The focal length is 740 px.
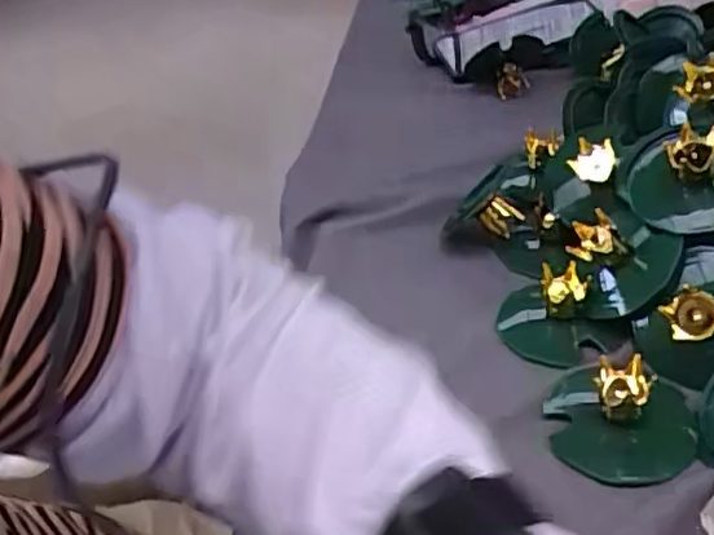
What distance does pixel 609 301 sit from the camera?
436 millimetres

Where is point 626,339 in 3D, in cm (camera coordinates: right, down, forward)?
(16.0, 4.3, 43.3)

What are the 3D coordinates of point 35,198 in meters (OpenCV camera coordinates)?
(-0.101, -0.022, 0.238)

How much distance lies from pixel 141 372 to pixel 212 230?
0.061m

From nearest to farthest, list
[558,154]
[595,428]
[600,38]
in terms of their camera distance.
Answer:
[595,428] → [558,154] → [600,38]

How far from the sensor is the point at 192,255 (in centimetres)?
26.8

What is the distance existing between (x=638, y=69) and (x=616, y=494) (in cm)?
36.3

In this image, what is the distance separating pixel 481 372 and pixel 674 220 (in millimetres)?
151

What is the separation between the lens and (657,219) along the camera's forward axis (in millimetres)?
447

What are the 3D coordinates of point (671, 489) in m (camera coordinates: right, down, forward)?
(0.148, 0.104, 0.341)

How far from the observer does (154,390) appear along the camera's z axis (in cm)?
25.1

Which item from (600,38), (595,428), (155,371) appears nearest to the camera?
(155,371)

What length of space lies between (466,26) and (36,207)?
79.9cm

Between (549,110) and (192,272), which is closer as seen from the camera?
(192,272)

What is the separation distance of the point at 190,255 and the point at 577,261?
253 millimetres

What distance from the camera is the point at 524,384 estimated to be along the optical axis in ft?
1.361

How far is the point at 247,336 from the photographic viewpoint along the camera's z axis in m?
0.258

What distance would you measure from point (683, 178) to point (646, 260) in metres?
0.052

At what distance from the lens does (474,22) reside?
933mm

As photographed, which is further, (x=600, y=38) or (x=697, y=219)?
(x=600, y=38)

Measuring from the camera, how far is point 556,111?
2.635ft

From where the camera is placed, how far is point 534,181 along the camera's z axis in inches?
22.98

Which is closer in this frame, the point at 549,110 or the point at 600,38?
the point at 600,38
